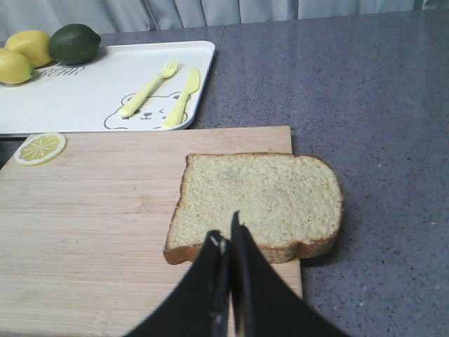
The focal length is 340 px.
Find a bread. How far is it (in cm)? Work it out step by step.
Pixel: (259, 200)
Opposite edges: (175, 209), (342, 207)
Apparent span = √((342 - 175)² + (209 - 207)²) = 167 px
Actual span ≈ 13.9 cm
Depth = focal length × actual span / apparent span = 340 × 13.9 / 167 = 28.3 cm
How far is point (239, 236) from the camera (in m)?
0.105
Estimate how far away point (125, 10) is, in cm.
70.2
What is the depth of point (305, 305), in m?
0.071
